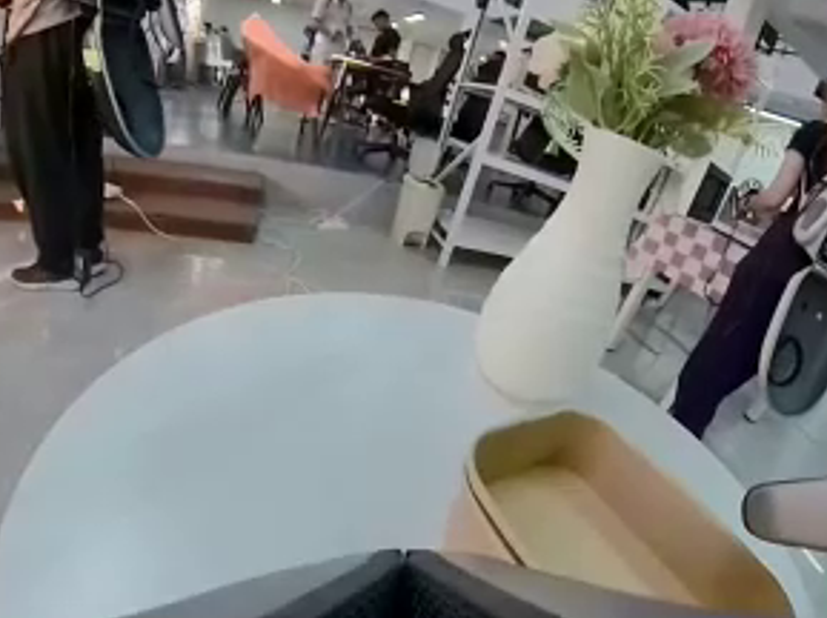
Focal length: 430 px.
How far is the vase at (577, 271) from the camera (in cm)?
30.4
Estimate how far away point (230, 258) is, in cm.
182.3
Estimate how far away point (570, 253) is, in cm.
27.1
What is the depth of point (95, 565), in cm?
14.6
